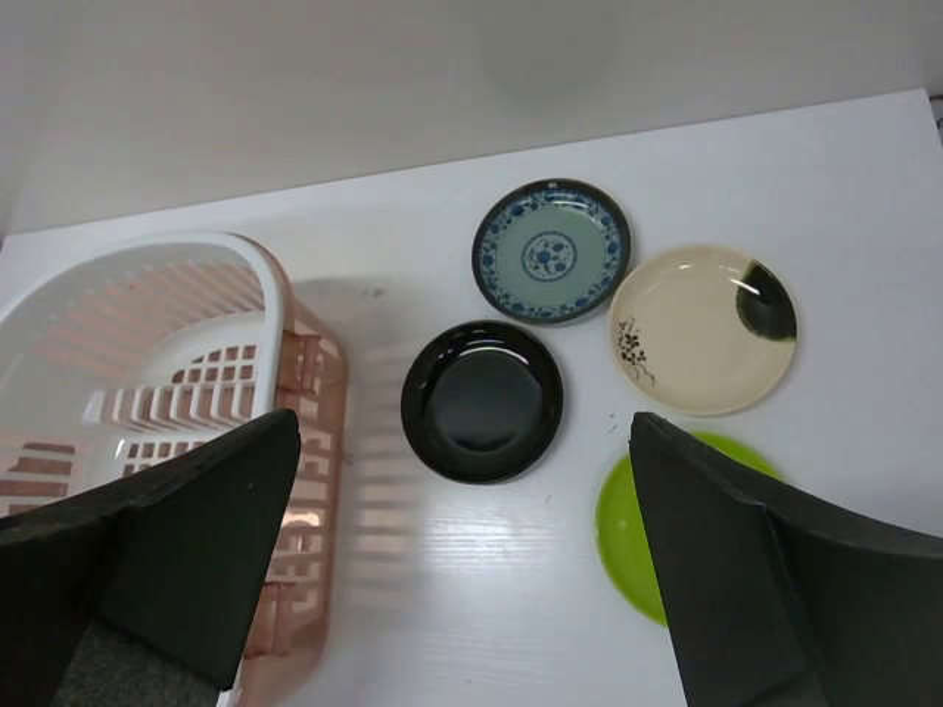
To place the cream plate @ <694, 333> at the blue-green plate @ <550, 251>, which direction across the image would it travel, left or right?
Left.
Is the cream plate @ <694, 333> too wide to fit between gripper fingers opened all the way to 20 cm? (yes/no)
No.
To sit in the horizontal centre of the image, should the lime plate @ <625, 523> move right or left?
Left.
Which side of the image would the black plate @ <482, 401> move toward on its way to the lime plate @ <625, 523>, the left or the right?
Right.
Which way does the black plate @ <482, 401> have to go in the picture to reach the lime plate @ <625, 523>? Up or down?
Down.
Toward the lime plate @ <625, 523>, does the cream plate @ <694, 333> need to move up or down in the image?
Down.
